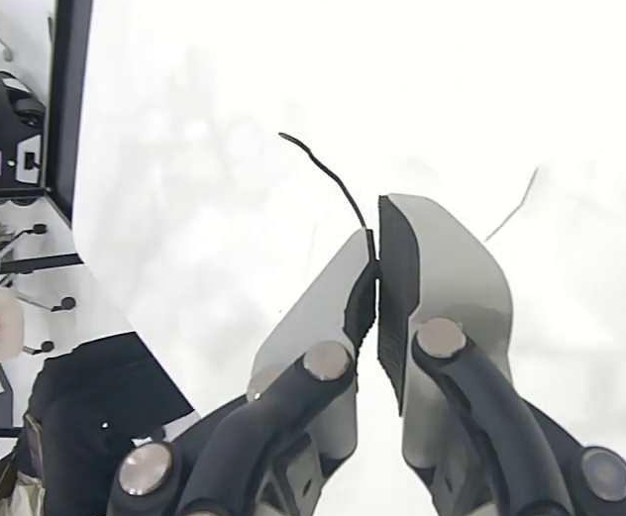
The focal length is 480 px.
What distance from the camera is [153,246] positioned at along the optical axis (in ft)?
1.54

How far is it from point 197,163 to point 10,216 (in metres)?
2.64

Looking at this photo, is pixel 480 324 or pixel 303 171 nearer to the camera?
pixel 480 324

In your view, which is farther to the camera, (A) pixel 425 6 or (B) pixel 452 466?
(A) pixel 425 6

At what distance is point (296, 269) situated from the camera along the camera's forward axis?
1.080ft

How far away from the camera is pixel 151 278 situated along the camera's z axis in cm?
48.0

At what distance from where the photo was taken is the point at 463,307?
0.09 meters

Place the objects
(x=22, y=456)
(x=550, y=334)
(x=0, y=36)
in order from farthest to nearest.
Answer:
(x=0, y=36) → (x=22, y=456) → (x=550, y=334)

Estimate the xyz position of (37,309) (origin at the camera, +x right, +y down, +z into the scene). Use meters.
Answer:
(-1.265, 0.236, 2.425)

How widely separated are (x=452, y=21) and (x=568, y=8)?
5.7 centimetres

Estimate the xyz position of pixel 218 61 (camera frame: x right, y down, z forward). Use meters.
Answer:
(-0.074, -0.145, 0.358)

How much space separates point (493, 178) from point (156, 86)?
332 millimetres

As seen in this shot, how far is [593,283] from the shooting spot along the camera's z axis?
0.611 feet

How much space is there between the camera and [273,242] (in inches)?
13.48

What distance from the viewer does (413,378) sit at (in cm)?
8.2

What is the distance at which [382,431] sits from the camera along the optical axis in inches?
11.57

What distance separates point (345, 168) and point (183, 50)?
202 mm
